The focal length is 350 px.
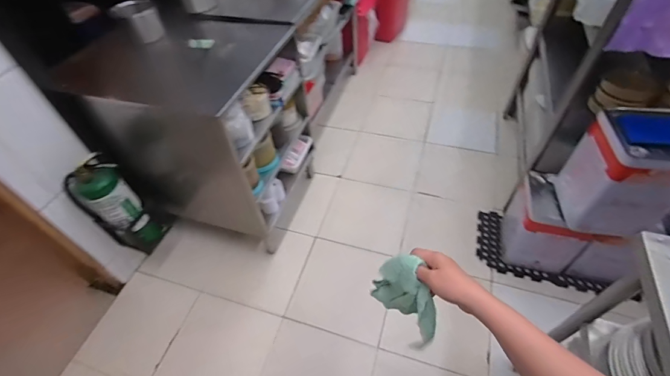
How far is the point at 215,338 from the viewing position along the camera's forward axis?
1.39 meters

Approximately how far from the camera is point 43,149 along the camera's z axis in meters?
1.14

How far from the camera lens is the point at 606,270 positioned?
1.44 meters

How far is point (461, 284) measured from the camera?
0.46m

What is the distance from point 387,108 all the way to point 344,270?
1325 mm

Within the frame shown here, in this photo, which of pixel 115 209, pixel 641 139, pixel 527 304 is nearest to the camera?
pixel 641 139

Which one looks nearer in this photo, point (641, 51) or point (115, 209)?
point (641, 51)

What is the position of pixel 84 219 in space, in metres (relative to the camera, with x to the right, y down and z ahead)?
(-0.958, 0.118, 1.314)

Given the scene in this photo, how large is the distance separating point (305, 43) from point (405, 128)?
104.8cm

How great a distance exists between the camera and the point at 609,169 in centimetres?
103.6

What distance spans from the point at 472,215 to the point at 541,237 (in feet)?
1.07

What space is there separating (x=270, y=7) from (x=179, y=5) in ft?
1.87

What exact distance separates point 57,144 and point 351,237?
120.0cm

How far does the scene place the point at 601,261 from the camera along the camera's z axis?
4.623ft

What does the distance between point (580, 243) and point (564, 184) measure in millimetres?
236

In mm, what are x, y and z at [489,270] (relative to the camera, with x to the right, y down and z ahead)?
(691, 366, 1555)

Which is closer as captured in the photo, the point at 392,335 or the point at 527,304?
the point at 392,335

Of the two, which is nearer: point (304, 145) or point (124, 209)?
point (124, 209)

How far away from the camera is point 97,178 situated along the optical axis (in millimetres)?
1183

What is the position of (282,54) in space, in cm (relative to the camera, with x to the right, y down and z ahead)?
(-20.9, -53.6, 136.7)

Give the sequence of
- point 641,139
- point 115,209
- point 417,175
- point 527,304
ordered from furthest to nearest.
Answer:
point 417,175 → point 527,304 → point 115,209 → point 641,139

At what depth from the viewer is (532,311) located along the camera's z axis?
5.009ft

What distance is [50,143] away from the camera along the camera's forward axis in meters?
1.16
